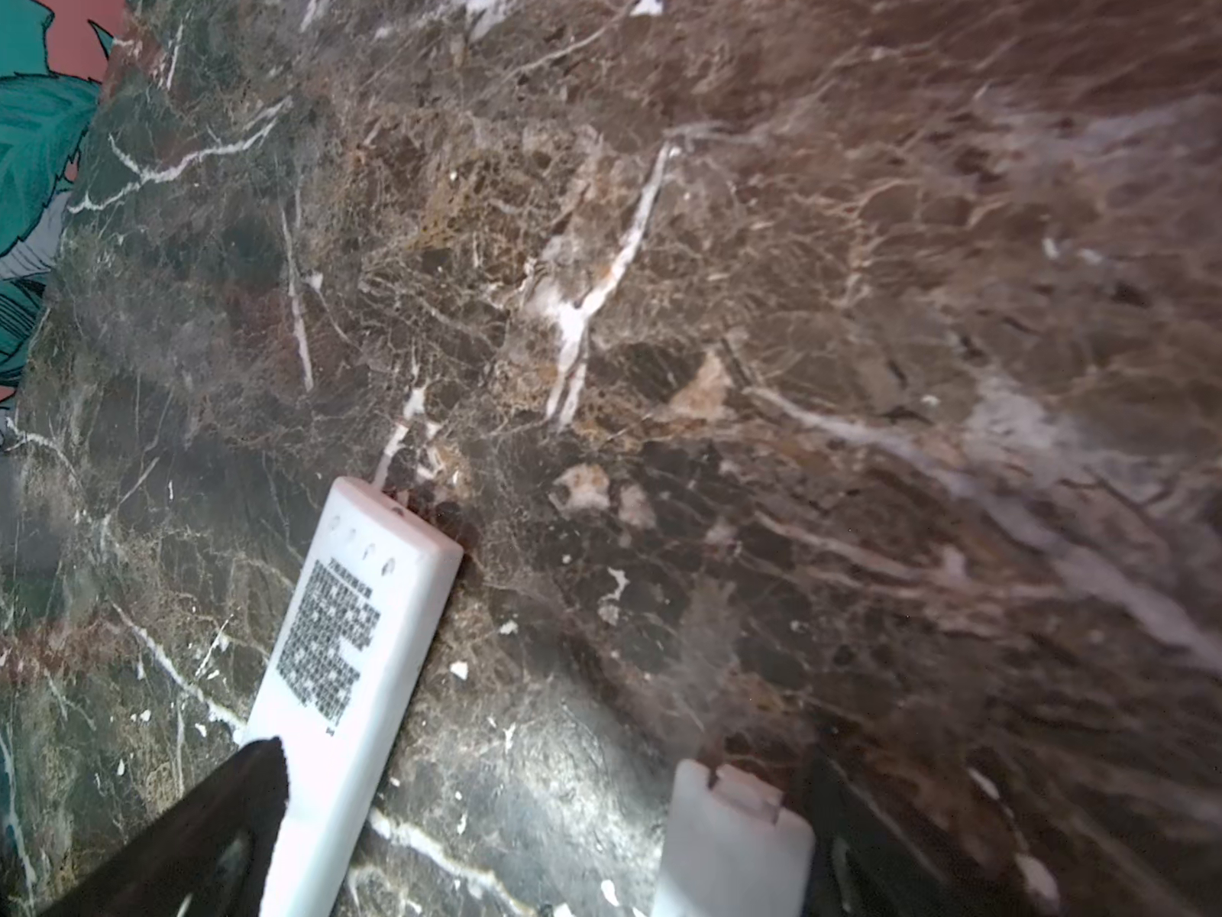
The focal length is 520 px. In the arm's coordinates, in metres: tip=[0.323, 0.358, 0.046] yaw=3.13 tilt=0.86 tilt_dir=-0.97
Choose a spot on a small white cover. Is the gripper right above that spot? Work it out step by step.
Small white cover: pixel (732, 850)
Where the gripper would land: (605, 729)
Gap right in the image ≈ 0.028 m
Gap up in the image ≈ -0.017 m
Image right, in the arm's axes = (cos(yaw), sin(yaw)) = (cos(3.13), sin(3.13)) = (-1.000, 0.012)
Image up, in the arm's axes = (-sin(yaw), cos(yaw)) = (-0.012, -1.000)
Move = gap right · image right + gap up · image up = 0.028 · (-1.000, 0.012) + (-0.017) · (-0.012, -1.000) = (-0.028, 0.017) m
New position = tip + move = (0.323, 0.358) + (-0.028, 0.017) = (0.295, 0.375) m
Length of the move = √((-0.028)² + 0.017²) = 0.033 m
Lined up (within 0.02 m)? 0.033 ≥ 0.02, so no
